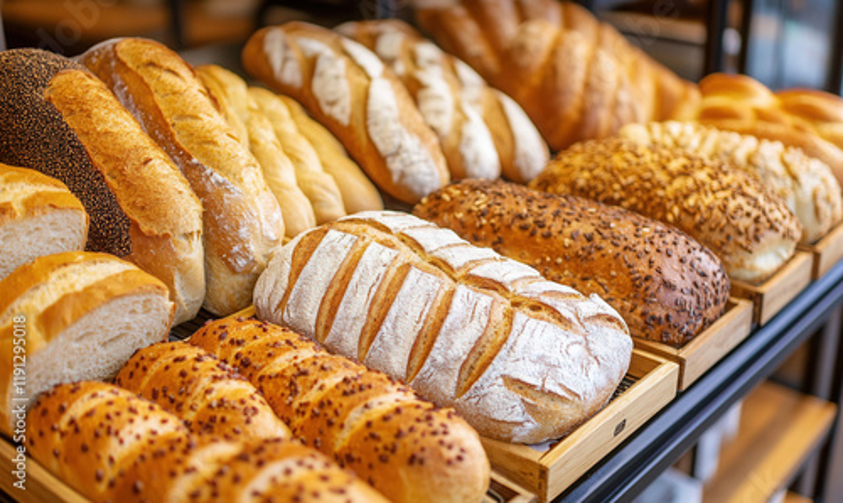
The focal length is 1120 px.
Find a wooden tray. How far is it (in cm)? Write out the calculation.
Location: (705, 343)
Edges: (670, 360), (751, 316)
Size in the image = √((751 − 670)² + (360 − 316)²) = 92 px
Physical size ≈ 8.0 cm
Depth = focal length × physical size / size in the image = 1120 × 8.0 / 92 = 97.4 cm
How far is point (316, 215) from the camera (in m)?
1.053
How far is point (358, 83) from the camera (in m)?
1.124
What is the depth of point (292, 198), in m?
1.024
